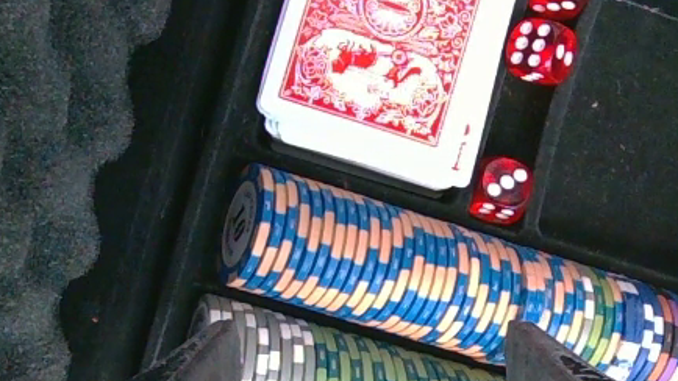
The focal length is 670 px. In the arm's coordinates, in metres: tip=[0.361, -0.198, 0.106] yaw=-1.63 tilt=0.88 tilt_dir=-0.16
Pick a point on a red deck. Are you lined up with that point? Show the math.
Red deck: at (394, 22)
Spot straight below the gripper: (353, 314)
Error right in the image ≈ 0.014 m
Error up in the image ≈ 0.091 m
Image right, in the arm's axes = (cos(yaw), sin(yaw)) = (cos(-1.63), sin(-1.63)) = (-0.059, -0.998)
Image up, in the arm's axes = (-sin(yaw), cos(yaw)) = (0.998, -0.059)
Move = error right · image right + error up · image up = 0.014 · (-0.059, -0.998) + 0.091 · (0.998, -0.059) = (0.090, -0.019) m
Goal = tip + move = (0.361, -0.198) + (0.090, -0.019) = (0.451, -0.217) m
Distance to move = √(0.090² + (-0.019)²) = 0.092 m
Lined up (within 0.02 m)? 0.092 ≥ 0.02, so no
